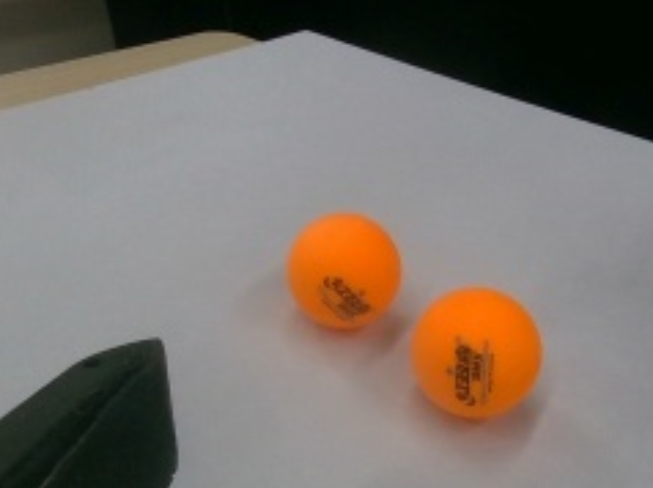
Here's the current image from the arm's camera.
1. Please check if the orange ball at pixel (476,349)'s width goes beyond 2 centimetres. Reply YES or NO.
YES
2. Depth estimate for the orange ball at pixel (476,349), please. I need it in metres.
0.17 metres
